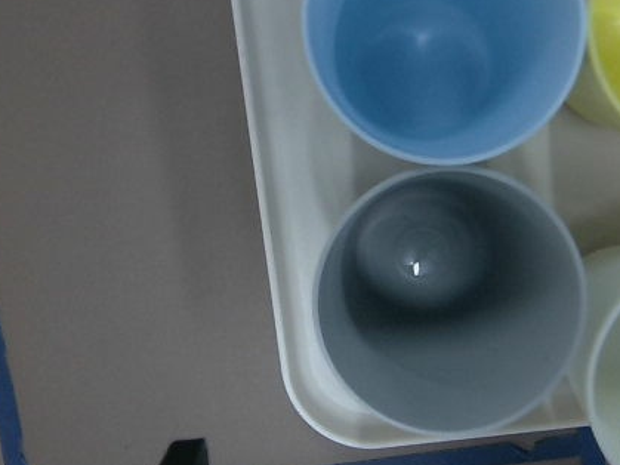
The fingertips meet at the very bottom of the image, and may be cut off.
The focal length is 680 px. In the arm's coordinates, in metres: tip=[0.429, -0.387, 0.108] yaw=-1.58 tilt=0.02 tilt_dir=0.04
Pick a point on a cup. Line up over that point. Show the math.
Cup: at (452, 301)
Spot straight below the gripper: (402, 382)
Error right in the picture ≈ 0.022 m
Error up in the picture ≈ 0.013 m
Picture right, in the arm's axes = (cos(yaw), sin(yaw)) = (cos(-1.58), sin(-1.58)) = (-0.009, -1.000)
Picture up, in the arm's axes = (-sin(yaw), cos(yaw)) = (1.000, -0.009)
Move = error right × picture right + error up × picture up = 0.022 × (-0.009, -1.000) + 0.013 × (1.000, -0.009) = (0.013, -0.022) m
Goal = tip + move = (0.429, -0.387) + (0.013, -0.022) = (0.442, -0.409) m
Length of the move = √(0.013² + (-0.022)²) = 0.026 m
Lined up already (within 0.02 m)? 0.026 ≥ 0.02, so no
